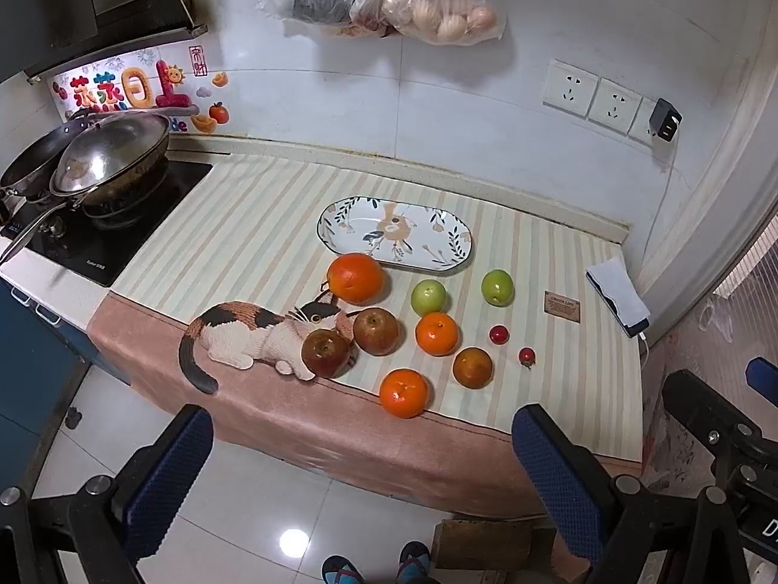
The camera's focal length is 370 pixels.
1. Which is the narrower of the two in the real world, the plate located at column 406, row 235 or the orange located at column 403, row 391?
The orange.
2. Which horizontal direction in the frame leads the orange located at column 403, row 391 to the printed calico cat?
Left.
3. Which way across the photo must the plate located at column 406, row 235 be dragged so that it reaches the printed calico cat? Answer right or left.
Left.
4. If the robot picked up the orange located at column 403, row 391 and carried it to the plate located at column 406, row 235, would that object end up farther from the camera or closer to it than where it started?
Farther.
